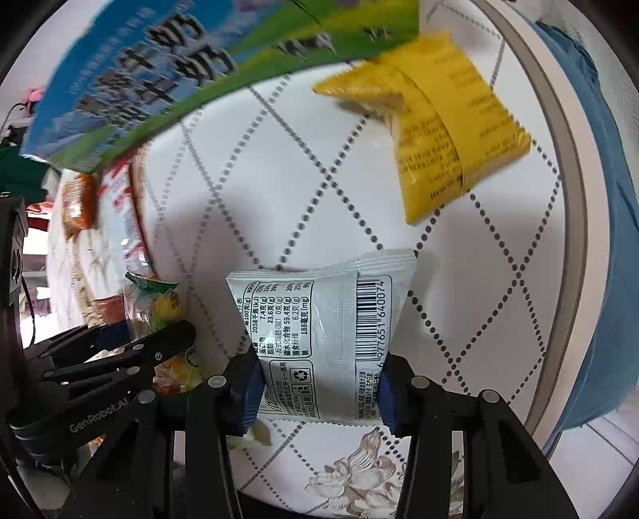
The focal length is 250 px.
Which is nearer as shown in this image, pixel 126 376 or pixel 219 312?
pixel 126 376

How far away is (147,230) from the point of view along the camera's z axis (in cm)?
13.5

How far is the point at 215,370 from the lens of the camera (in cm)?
12.6

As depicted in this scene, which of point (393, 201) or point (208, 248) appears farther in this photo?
point (208, 248)

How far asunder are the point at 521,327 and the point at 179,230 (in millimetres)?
181

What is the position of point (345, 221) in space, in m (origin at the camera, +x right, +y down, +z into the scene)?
(0.011, -0.020, 0.100)

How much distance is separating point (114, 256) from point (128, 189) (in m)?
0.06

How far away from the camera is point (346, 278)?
0.299ft

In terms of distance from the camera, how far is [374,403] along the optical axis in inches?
3.47

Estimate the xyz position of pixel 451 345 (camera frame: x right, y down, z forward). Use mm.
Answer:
(56, 32, 89)

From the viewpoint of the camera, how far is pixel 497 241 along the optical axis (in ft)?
0.28

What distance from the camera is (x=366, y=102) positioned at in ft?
0.30

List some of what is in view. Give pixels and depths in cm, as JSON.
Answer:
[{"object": "white snack packet", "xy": [320, 336], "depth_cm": 9.0}]

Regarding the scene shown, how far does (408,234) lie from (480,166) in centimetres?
4.6

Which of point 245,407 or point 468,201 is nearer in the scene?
point 245,407

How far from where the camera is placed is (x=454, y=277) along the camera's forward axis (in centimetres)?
8.9

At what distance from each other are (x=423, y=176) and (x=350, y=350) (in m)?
0.07

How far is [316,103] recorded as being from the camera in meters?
0.11
